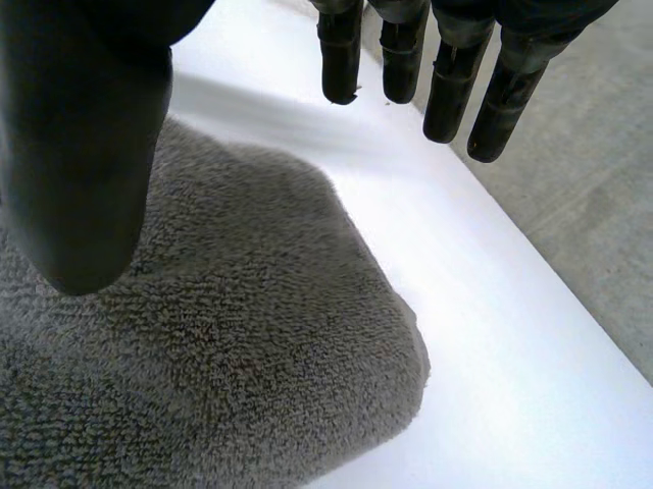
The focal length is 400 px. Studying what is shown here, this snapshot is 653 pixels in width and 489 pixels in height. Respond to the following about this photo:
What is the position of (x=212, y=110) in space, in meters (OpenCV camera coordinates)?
(-0.109, -0.129, 0.396)

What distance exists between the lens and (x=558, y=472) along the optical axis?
31.7 centimetres

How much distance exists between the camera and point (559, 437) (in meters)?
0.346

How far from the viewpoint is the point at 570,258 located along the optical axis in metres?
0.594

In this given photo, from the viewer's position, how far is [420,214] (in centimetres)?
48.7

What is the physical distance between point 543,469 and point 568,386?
0.437ft

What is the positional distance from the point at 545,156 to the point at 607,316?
0.820 feet

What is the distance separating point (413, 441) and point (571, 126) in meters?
0.536

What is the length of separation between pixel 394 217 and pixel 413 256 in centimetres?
5.3

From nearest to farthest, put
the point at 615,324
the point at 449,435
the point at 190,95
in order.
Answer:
the point at 449,435
the point at 190,95
the point at 615,324

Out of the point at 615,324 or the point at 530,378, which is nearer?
the point at 530,378

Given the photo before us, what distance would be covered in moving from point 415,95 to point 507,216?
297 mm

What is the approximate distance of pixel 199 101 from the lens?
0.393 metres

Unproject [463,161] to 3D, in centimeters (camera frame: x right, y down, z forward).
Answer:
(24.9, -14.1, 70.9)

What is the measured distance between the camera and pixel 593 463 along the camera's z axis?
0.350 m

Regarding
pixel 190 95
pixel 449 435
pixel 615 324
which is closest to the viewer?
pixel 449 435

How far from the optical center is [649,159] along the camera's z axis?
1.712ft

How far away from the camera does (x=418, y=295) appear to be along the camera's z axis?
0.377 meters

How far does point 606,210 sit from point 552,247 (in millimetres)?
88

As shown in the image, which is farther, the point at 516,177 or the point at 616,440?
the point at 516,177

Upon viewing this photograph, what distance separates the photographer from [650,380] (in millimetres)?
529

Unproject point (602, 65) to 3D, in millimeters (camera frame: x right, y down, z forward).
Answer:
(390, -245, 555)

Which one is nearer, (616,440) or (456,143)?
(616,440)
